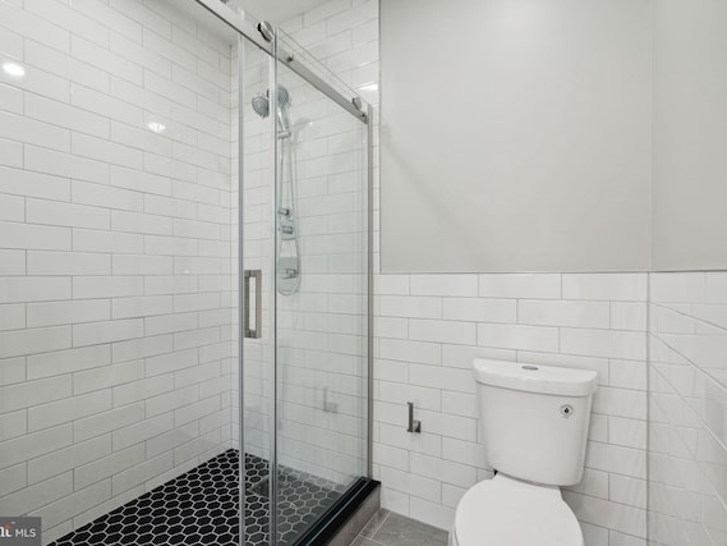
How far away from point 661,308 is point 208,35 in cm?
269

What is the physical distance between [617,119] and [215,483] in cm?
257

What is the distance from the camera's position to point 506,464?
1352 mm

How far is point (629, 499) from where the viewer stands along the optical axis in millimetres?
1367

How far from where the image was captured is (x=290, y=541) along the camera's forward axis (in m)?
1.36

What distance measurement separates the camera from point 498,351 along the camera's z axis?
5.12 ft

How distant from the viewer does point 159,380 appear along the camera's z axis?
6.60ft

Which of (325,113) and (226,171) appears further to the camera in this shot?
(226,171)

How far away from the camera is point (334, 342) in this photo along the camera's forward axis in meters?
1.63

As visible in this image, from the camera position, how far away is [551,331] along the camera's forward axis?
147 centimetres

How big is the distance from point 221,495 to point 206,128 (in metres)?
2.11

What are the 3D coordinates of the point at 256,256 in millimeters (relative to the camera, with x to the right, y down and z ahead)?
(-363, -56, 1244)

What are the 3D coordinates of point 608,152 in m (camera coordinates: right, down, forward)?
(0.91, -0.45, 1.38)

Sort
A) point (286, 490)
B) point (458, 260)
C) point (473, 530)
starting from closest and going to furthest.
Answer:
1. point (473, 530)
2. point (286, 490)
3. point (458, 260)

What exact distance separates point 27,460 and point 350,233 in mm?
1645

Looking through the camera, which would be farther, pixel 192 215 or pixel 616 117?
pixel 192 215

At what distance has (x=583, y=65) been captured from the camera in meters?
1.41

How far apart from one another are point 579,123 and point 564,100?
0.11m

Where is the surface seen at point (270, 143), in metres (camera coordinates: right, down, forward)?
(-0.32, -0.45, 1.27)

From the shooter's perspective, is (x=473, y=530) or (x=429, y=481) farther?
(x=429, y=481)

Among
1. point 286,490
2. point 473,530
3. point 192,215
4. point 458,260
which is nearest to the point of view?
point 473,530

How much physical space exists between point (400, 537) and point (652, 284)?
4.75 feet

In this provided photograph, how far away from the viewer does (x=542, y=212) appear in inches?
58.5
